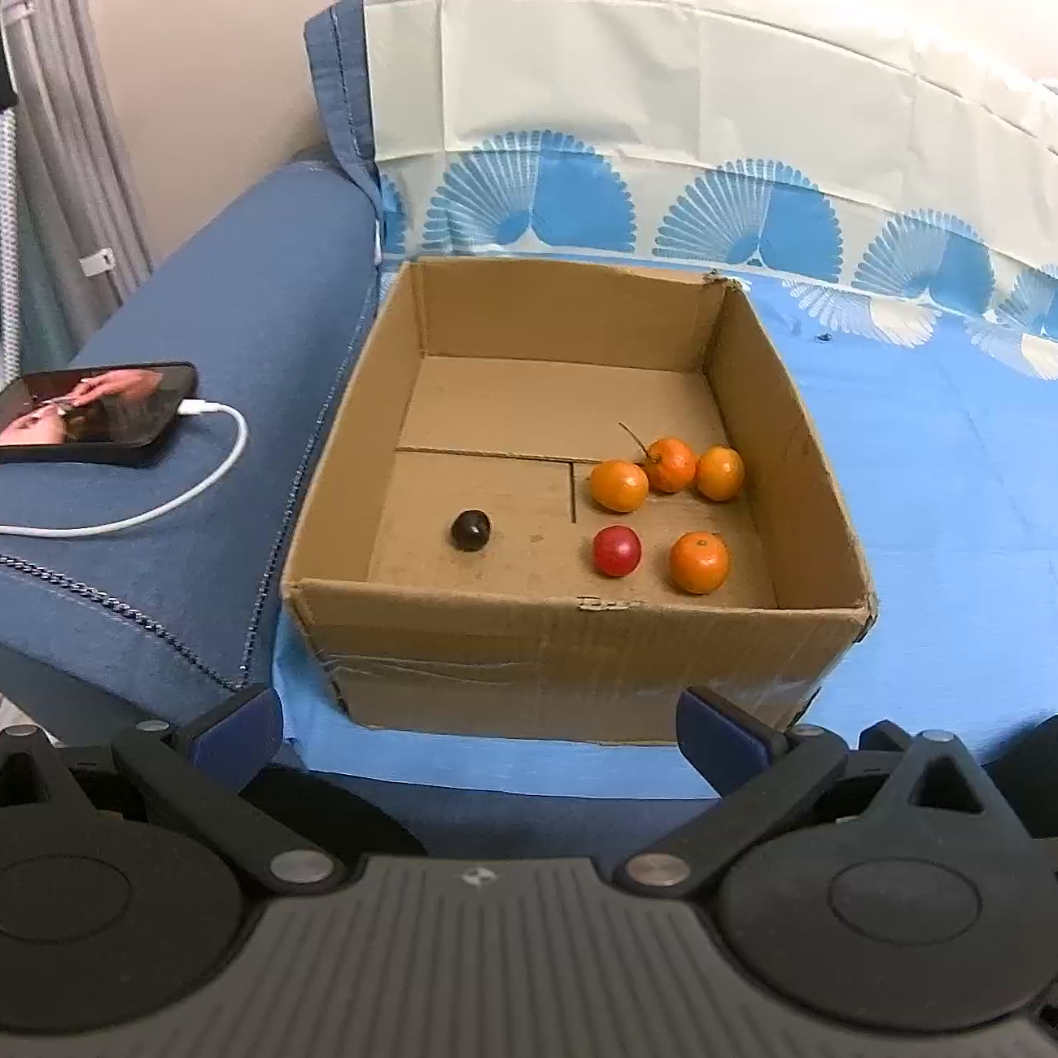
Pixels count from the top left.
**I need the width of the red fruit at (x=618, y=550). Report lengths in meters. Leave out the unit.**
0.032

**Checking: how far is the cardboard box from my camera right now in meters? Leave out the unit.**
0.272

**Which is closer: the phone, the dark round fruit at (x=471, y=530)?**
phone

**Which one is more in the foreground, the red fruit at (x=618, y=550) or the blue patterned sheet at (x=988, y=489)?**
red fruit

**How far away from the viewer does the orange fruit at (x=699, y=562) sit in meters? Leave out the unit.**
0.350

